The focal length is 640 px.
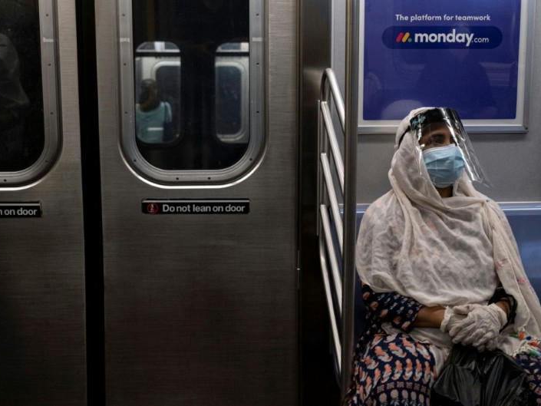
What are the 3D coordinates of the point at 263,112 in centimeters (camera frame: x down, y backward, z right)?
(-40, -283, -3)

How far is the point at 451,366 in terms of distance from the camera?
2.44 meters

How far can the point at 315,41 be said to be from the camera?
280cm

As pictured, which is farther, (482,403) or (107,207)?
(107,207)

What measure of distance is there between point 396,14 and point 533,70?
706 millimetres

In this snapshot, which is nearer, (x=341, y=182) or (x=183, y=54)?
(x=341, y=182)

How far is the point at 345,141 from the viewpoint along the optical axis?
2.06 meters

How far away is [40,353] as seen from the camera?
2.90 m

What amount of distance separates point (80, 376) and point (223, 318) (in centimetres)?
70

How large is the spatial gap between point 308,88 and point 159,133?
0.68 m

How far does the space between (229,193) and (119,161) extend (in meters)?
0.50

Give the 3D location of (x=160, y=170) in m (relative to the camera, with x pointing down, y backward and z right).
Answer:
(-0.14, -2.86, -0.49)

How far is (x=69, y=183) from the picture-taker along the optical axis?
282 cm

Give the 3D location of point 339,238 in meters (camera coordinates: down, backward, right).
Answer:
(0.13, -2.38, 0.25)

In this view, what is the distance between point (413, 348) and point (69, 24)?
196cm

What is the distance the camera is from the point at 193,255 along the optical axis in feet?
9.46

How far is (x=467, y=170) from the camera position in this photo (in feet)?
8.80

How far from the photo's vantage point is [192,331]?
9.59ft

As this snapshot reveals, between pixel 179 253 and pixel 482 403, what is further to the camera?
pixel 179 253

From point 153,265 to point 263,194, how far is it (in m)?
0.59

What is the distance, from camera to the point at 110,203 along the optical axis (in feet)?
9.36
